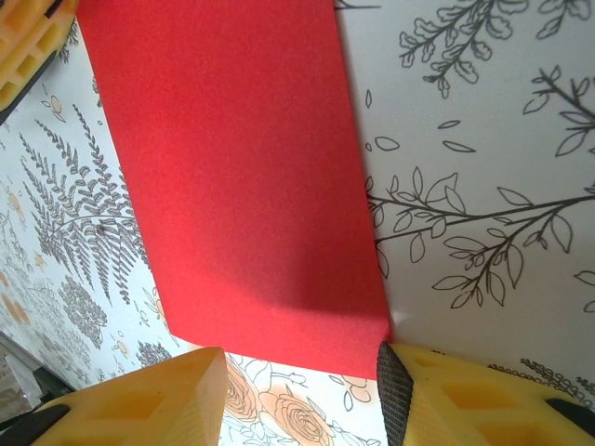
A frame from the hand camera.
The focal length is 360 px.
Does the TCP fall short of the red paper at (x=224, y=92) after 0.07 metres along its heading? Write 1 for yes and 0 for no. 0
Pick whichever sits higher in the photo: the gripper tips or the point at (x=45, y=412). The gripper tips.
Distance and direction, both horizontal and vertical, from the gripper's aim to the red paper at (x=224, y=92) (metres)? Left: 0.021 metres, up: 0.063 metres.
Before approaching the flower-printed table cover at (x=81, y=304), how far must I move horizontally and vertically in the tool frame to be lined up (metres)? Left: 0.144 metres, down: 0.077 metres.
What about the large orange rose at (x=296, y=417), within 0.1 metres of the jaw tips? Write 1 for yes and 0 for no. 1
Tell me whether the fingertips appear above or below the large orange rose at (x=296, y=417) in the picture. Above.
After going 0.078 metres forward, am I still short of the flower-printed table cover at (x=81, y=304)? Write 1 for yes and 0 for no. 1
